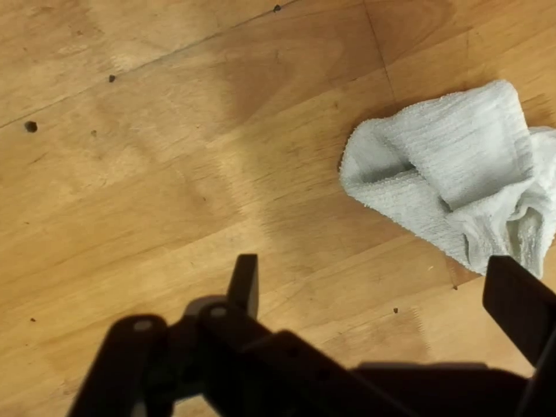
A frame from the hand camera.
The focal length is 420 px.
Camera-to-spot at x=80, y=36 range (inches)?
13.3
Which is nearer to the camera, would you say: the spot at x=193, y=288 or the cloth at x=460, y=156?
cloth at x=460, y=156
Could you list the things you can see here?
I can see a crumpled white cloth, a wooden surface with a few small dark specks, and parts of a black gripper.
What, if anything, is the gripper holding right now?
Nothing, it looks empty.
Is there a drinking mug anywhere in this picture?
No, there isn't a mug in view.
Work out how far the cloth at x=460, y=156 is from the spot at x=238, y=321. Give it in inches.
11.4
